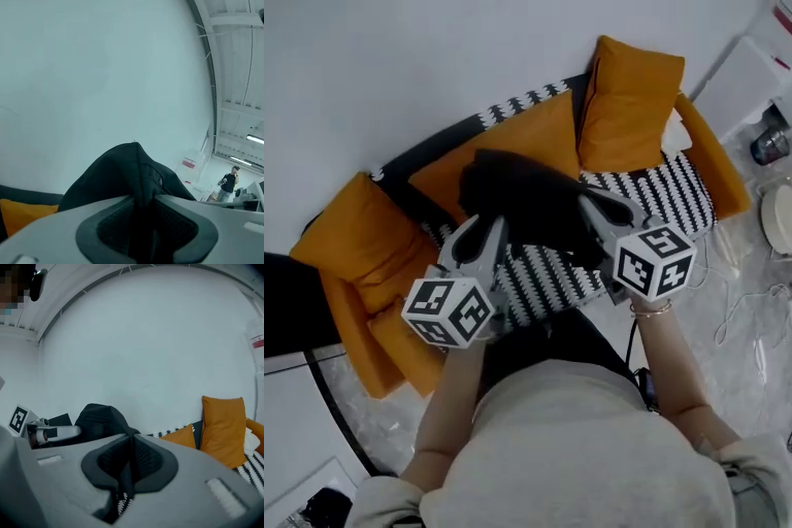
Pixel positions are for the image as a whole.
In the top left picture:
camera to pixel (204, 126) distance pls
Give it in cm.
197.4 centimeters.
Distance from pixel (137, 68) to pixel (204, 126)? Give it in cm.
approx 209.2 centimeters
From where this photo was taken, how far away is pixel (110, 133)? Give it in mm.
It's roughly 580 millimeters from the lens.
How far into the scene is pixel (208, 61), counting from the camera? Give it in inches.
Looks like 52.7 inches.
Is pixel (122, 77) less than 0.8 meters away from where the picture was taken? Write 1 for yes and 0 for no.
1
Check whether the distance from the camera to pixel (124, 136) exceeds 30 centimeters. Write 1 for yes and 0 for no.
1
